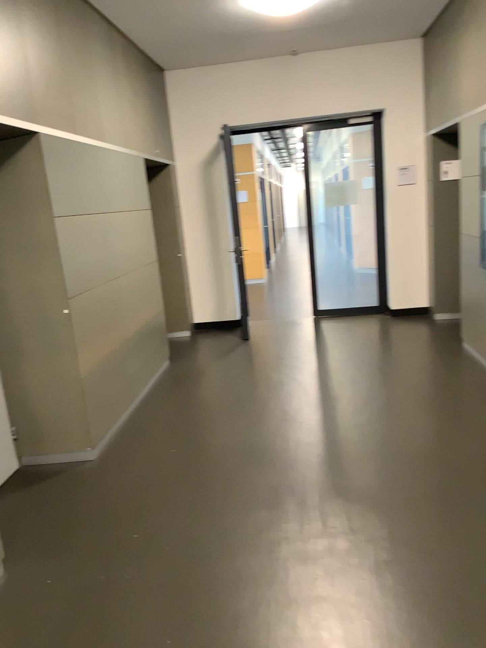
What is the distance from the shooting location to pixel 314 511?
108 inches

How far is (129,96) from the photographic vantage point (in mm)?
4969

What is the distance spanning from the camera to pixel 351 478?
9.88 ft

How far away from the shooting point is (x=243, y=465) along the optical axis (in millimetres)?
3273

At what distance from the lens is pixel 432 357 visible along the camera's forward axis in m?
4.99

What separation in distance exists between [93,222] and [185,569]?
2.54 m

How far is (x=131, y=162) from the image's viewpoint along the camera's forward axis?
4863 millimetres

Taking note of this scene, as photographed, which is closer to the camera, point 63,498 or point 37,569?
point 37,569

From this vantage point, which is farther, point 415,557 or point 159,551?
point 159,551

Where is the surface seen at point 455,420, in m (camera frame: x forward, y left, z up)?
(3.61, -1.43, -0.69)

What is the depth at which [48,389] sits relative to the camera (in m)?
3.49

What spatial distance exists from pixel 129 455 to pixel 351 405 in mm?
1659

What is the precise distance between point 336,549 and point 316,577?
0.66 feet

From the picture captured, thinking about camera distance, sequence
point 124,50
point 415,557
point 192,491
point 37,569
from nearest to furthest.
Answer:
point 415,557, point 37,569, point 192,491, point 124,50

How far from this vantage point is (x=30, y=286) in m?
3.34

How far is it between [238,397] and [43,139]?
240 cm

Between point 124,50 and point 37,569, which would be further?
point 124,50

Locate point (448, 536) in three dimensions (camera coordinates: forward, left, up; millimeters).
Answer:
(2436, -931, -993)

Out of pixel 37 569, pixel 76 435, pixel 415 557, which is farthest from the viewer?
pixel 76 435

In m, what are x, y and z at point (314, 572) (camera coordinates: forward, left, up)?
(2.30, -0.31, -1.09)

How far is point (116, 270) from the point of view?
4.38 metres

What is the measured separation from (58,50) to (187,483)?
2862mm

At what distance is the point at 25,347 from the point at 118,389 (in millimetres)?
971
